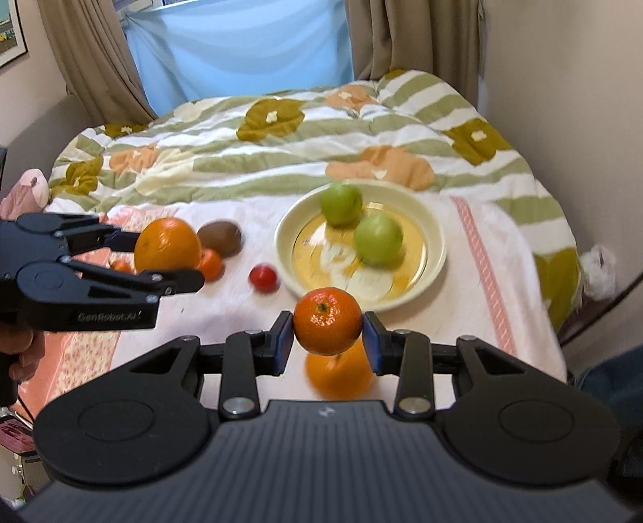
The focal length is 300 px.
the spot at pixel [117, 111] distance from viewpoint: 124.4 centimetres
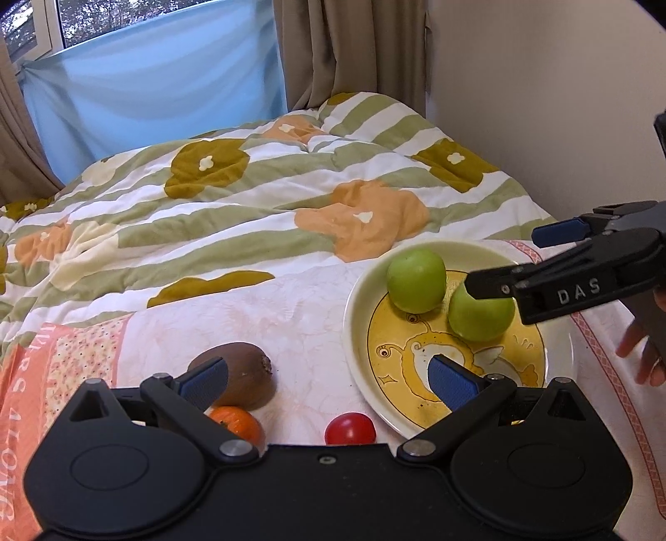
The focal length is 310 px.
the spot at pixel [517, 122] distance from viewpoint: 77.9 centimetres
